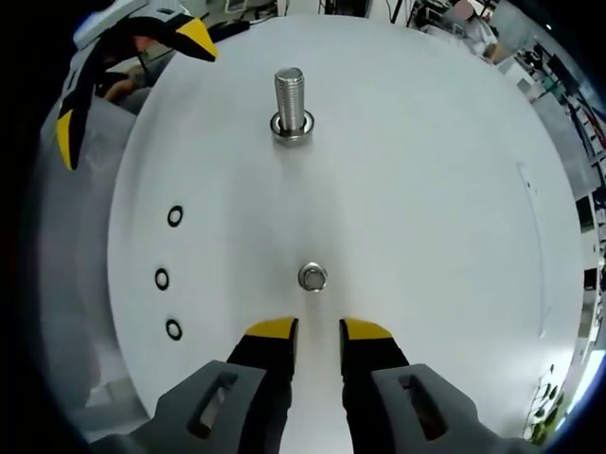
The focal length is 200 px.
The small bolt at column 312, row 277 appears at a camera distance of 5.3 inches.
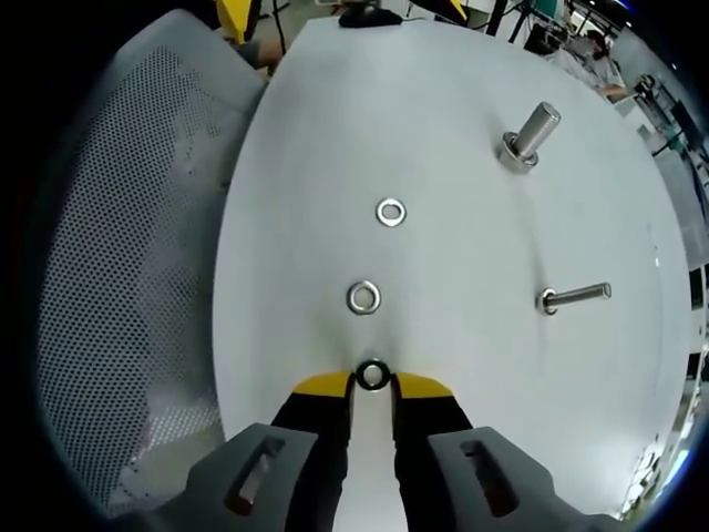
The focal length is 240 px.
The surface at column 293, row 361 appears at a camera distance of 4.8 inches.
